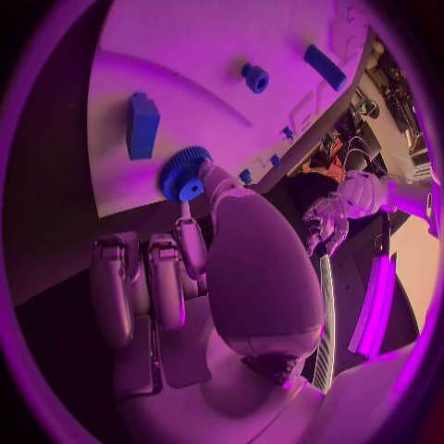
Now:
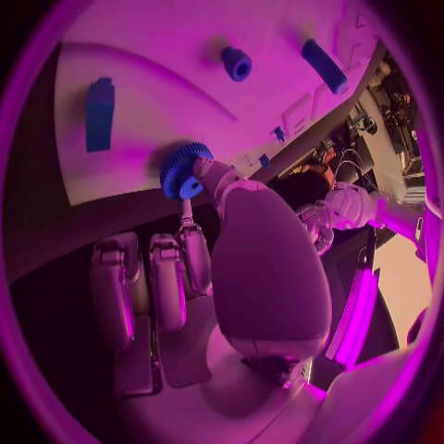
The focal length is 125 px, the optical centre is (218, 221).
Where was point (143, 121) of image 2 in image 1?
[173, 133]
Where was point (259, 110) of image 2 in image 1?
[270, 114]
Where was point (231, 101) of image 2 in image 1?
[248, 109]
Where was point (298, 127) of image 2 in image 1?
[304, 123]
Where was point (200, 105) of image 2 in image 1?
[222, 116]
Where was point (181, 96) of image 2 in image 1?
[207, 108]
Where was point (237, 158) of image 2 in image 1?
[250, 162]
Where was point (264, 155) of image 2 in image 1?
[274, 155]
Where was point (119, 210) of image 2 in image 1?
[143, 221]
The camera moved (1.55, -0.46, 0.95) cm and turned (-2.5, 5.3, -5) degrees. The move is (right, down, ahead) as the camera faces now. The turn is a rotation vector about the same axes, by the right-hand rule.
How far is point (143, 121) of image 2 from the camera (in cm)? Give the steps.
Match in image 1: (173, 133)
Lens distortion: too large to triangulate
Estimated depth: about 6.6 cm
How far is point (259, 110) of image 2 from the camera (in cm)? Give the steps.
Match in image 1: (270, 114)
Lens distortion: too large to triangulate
Estimated depth: about 11.5 cm
